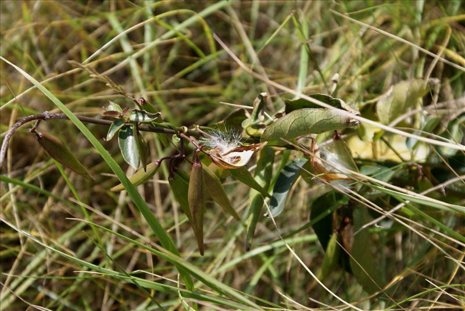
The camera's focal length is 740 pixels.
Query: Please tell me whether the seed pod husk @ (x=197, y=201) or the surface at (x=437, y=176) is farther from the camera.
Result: The surface at (x=437, y=176).
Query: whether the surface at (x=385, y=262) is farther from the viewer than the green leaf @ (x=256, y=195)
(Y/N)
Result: Y.
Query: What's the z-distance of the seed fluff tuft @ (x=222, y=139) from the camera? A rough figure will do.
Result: Roughly 43 cm.
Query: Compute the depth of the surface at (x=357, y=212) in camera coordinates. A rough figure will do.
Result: Roughly 47 cm.
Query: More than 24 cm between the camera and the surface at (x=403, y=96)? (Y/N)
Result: Y.
